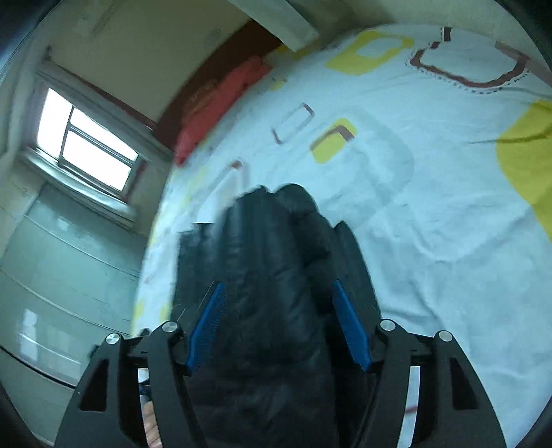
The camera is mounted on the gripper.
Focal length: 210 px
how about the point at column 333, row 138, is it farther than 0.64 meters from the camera No.
